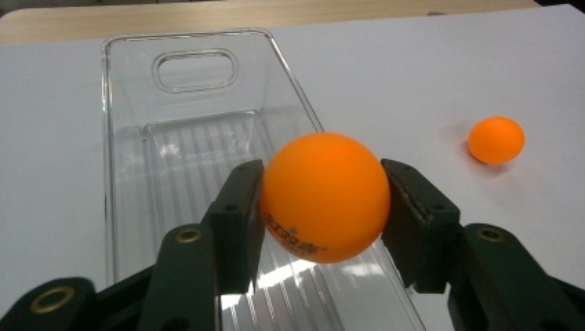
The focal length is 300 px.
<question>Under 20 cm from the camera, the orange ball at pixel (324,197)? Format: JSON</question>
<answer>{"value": true}</answer>
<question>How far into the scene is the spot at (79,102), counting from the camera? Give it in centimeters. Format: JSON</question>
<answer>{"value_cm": 23.0}</answer>
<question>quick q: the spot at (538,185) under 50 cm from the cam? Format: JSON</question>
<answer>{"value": true}</answer>
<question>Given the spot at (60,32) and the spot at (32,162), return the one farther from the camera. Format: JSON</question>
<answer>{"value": "spot at (60,32)"}</answer>
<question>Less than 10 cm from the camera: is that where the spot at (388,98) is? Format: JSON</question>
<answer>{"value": false}</answer>
